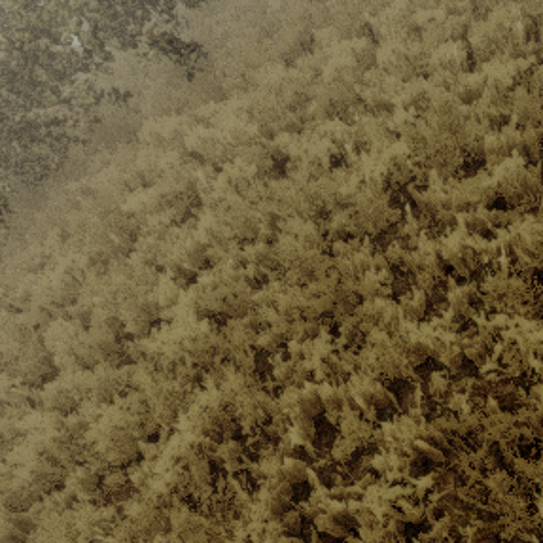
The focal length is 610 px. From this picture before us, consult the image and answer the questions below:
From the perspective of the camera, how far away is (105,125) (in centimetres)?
1069

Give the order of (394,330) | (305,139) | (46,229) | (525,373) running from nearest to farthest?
(525,373), (394,330), (305,139), (46,229)

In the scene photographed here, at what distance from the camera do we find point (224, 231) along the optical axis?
6.95 m

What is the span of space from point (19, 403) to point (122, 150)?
404 centimetres

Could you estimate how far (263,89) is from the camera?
8.17 meters

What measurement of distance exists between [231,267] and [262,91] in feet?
9.61

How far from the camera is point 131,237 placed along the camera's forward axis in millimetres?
8570

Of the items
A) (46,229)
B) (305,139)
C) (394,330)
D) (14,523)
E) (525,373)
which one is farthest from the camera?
(46,229)

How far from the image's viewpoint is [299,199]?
6719mm

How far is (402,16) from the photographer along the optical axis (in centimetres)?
846

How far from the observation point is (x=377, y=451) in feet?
15.2

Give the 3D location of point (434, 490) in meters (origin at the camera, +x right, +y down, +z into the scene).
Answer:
(1.12, 1.50, 4.24)

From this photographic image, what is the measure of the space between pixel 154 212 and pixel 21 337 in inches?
90.7

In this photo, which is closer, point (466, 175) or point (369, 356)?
point (369, 356)

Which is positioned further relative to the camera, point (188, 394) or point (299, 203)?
point (299, 203)

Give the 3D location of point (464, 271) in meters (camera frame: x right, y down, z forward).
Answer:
(1.66, -0.01, 5.20)

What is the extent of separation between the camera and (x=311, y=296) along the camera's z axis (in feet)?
17.3

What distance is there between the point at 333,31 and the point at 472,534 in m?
7.31

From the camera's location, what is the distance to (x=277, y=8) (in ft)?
36.2

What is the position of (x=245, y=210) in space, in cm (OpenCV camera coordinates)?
(-30, -70, 683)

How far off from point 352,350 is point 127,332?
3.13 metres

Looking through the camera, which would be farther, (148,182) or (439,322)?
(148,182)

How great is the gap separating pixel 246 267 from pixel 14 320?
2968 millimetres
